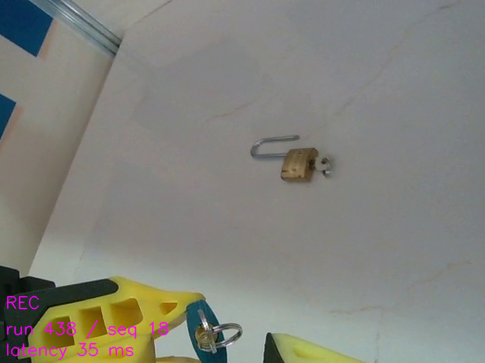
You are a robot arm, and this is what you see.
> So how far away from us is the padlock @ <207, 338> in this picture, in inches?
It's 4.9 inches away.
